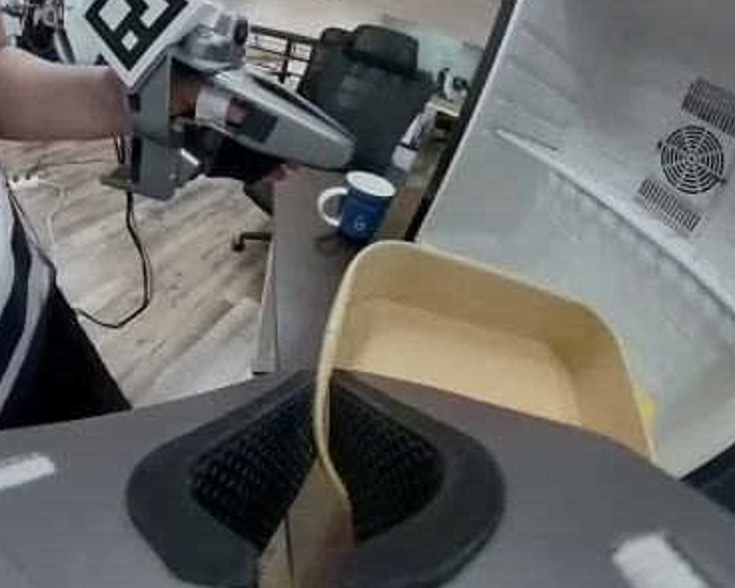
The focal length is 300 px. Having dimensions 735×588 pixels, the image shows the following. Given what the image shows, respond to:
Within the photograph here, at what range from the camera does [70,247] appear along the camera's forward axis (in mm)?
1062

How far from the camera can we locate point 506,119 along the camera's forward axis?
319 millimetres

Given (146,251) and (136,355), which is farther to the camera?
(146,251)

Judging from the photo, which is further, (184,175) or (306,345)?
(306,345)

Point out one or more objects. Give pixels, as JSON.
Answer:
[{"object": "container", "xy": [486, 363]}]

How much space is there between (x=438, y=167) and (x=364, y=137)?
41.36 inches

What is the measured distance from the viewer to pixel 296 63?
269.2 centimetres

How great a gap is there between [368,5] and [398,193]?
407.0 centimetres

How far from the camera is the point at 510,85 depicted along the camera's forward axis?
0.28 metres

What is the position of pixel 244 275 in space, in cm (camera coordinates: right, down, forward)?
(-58.3, -7.4, 137.5)

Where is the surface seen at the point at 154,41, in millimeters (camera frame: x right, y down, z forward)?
(-105, -120, 92)

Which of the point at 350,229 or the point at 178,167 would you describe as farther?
the point at 350,229

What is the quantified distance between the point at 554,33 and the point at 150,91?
16.55 inches

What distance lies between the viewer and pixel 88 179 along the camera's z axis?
1.39m

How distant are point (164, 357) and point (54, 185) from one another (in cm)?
151.3

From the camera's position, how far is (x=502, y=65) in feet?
0.86

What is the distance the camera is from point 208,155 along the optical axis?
18.1 cm

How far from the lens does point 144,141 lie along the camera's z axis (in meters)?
0.14
